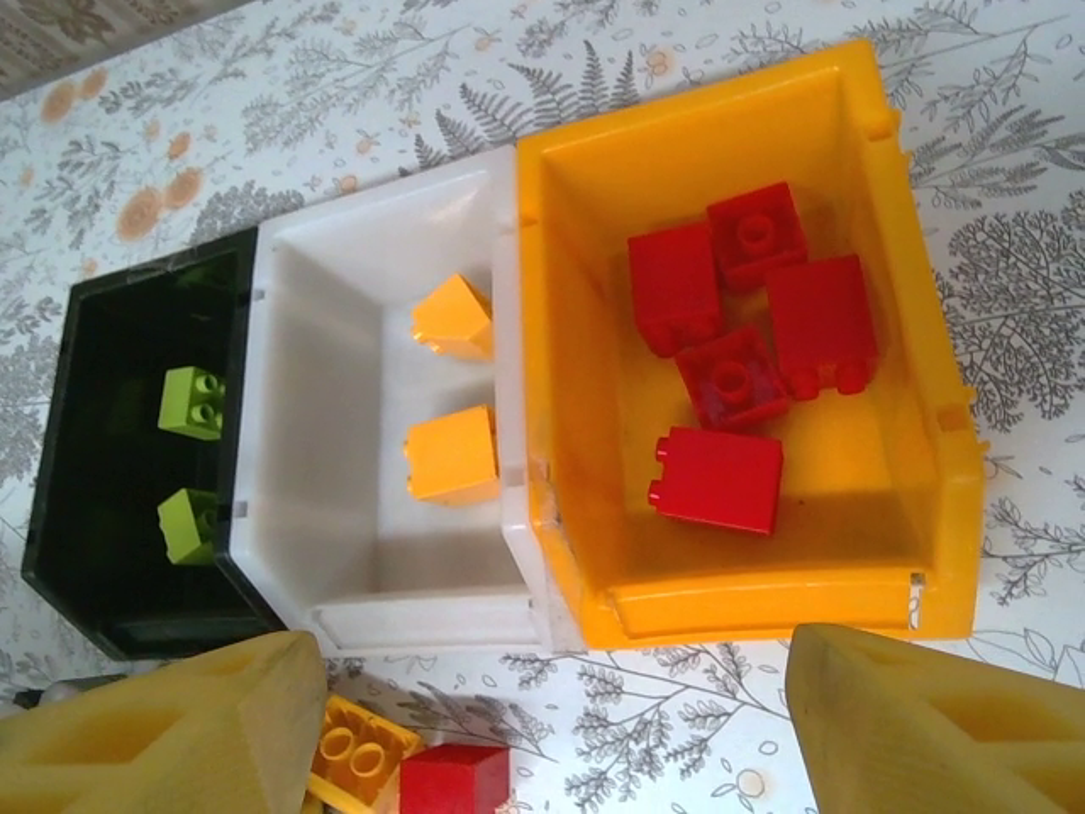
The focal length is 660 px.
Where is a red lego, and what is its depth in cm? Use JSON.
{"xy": [721, 475], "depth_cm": 22.6}
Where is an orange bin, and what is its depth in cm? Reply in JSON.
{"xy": [838, 550], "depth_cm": 23.6}
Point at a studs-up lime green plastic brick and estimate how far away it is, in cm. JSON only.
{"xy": [190, 411], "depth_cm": 33.9}
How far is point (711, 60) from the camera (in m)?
0.311
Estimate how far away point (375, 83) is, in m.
0.395
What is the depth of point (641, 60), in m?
0.327
